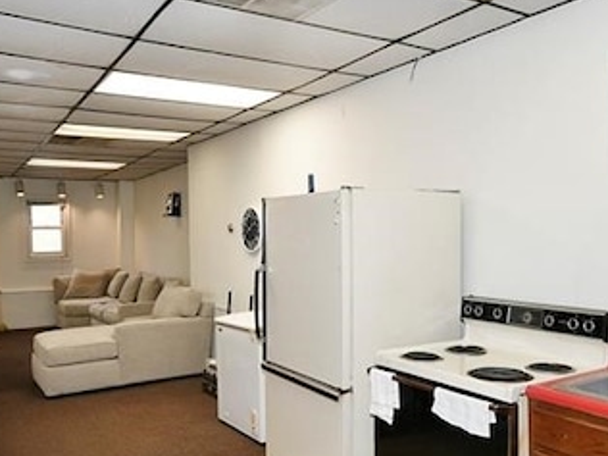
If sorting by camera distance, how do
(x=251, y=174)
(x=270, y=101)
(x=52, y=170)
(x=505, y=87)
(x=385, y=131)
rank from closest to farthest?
(x=505, y=87) < (x=385, y=131) < (x=270, y=101) < (x=251, y=174) < (x=52, y=170)

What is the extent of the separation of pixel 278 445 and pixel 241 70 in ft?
7.65

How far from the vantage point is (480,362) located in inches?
106

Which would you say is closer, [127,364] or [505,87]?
[505,87]

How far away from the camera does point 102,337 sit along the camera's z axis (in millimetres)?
6026

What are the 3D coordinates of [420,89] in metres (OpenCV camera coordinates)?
(0.70, -0.82, 3.68)

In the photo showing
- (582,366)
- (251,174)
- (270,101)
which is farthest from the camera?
(251,174)

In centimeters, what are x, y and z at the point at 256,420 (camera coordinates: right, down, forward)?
(-34, 141, 428)

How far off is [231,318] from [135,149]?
3103 mm

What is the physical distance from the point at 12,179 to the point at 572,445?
10.3 metres

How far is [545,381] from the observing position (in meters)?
2.28

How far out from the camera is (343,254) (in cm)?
294

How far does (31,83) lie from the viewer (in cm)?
404

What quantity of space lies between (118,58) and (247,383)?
7.81ft

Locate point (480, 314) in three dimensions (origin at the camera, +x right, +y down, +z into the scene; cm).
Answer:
(93, 46, 312)

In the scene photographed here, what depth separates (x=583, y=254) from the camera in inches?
106

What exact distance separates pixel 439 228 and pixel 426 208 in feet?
0.44

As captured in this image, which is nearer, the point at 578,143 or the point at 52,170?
the point at 578,143

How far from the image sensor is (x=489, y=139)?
320 centimetres

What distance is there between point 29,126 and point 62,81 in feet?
5.74

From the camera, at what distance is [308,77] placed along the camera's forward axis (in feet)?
13.3

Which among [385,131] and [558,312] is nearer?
[558,312]

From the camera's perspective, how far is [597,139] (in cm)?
265
